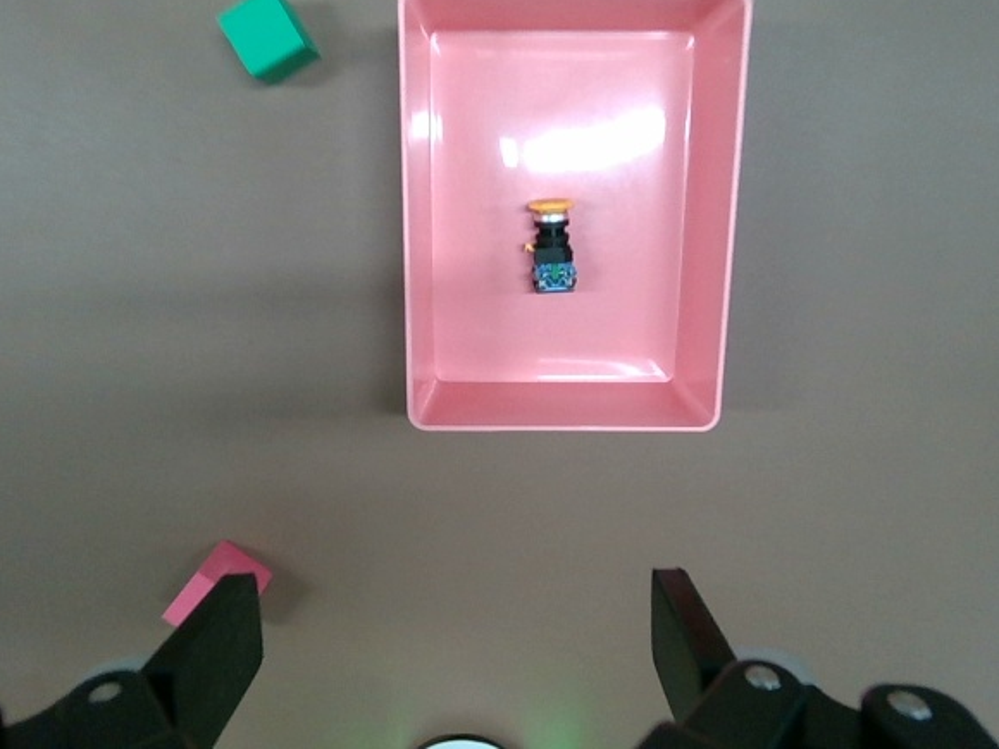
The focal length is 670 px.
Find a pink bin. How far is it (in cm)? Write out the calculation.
Position in the image: (589, 93)
Edges: (403, 205), (734, 205)
Size in the image = 734 − 403 = 331 px
Actual size ≈ 25.0 cm
Depth = focal length × actual size ÷ size in the image = 670 × 25.0 ÷ 331 = 50.6 cm
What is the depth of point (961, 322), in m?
0.59
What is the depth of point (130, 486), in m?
0.64
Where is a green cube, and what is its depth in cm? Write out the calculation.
Position in the image: (264, 30)
Edges: (238, 54), (299, 17)
Size in the image = √((299 − 238)² + (54 − 17)²) = 71 px
Actual size ≈ 5.4 cm
Depth = focal length × actual size ÷ size in the image = 670 × 5.4 ÷ 71 = 51.0 cm
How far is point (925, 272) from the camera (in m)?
0.58
